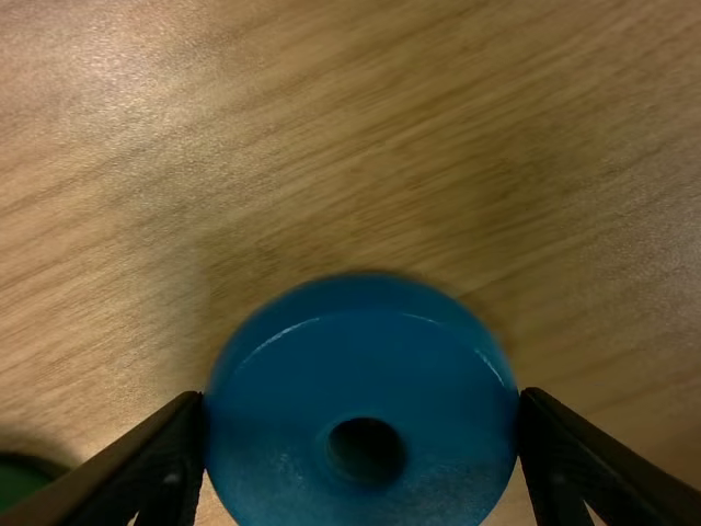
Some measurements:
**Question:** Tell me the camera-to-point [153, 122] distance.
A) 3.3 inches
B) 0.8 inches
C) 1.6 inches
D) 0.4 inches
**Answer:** A) 3.3 inches

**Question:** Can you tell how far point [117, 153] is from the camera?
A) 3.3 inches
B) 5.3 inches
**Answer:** A) 3.3 inches

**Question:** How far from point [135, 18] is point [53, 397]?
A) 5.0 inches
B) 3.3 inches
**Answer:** B) 3.3 inches

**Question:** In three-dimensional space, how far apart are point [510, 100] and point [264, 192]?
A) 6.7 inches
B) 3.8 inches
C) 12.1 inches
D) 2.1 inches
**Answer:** D) 2.1 inches

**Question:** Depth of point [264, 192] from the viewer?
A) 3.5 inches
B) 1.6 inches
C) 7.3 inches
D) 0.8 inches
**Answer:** A) 3.5 inches

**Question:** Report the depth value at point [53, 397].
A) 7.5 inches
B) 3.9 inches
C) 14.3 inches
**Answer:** B) 3.9 inches

